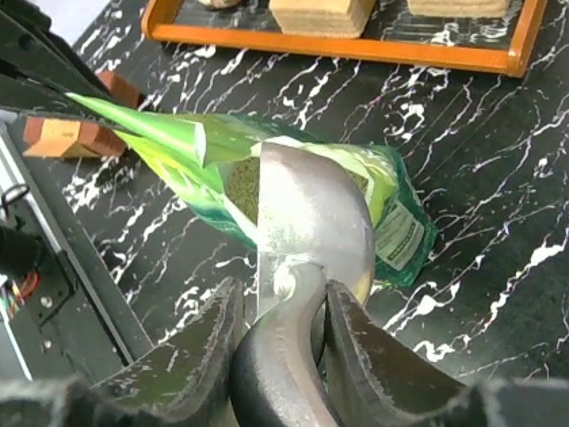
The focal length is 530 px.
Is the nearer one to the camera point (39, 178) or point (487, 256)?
point (487, 256)

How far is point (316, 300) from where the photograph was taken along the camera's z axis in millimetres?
131

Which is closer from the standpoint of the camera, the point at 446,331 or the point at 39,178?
the point at 446,331

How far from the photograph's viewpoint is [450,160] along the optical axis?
0.513 m

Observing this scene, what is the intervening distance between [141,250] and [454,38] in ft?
1.415

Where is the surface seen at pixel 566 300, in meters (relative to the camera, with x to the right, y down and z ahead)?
(0.234, 0.072, 0.430)

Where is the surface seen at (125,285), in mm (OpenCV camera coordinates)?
(-194, 88, 648)

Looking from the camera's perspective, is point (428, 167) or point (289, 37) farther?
point (289, 37)

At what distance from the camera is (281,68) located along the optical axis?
64.3 centimetres

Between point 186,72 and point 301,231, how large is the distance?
594mm

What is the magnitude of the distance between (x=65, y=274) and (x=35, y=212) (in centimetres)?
12.6

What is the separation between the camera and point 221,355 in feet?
0.306

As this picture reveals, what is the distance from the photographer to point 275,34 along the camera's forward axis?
0.630 metres

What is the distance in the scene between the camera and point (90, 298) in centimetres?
66.5

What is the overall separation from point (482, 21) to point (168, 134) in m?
0.397

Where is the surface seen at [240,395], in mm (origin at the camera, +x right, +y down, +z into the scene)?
(-8, 34, 98)

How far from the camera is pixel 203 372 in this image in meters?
0.084

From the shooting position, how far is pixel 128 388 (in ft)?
0.249

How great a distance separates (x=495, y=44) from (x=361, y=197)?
419mm

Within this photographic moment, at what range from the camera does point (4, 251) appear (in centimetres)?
67.0

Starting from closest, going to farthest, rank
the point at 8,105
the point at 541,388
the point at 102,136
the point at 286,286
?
the point at 541,388 < the point at 286,286 < the point at 8,105 < the point at 102,136

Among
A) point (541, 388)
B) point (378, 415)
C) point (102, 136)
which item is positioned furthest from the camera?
point (102, 136)

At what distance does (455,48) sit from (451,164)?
11.5cm
